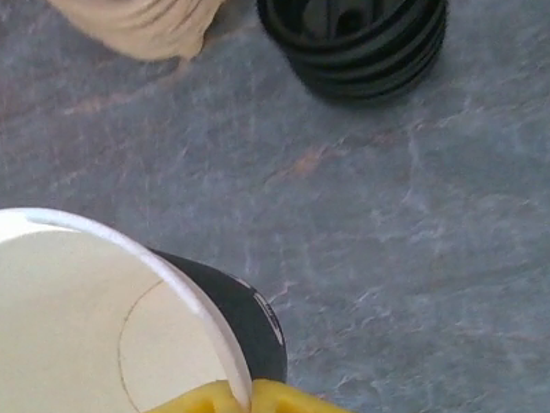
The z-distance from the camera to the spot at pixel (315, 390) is 29.3 cm.
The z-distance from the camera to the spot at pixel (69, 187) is 36.6 cm.
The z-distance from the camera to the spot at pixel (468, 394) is 27.1 cm.
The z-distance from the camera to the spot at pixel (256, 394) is 8.3 cm.
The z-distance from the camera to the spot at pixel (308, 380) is 29.4 cm.
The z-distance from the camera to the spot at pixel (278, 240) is 31.6 cm.
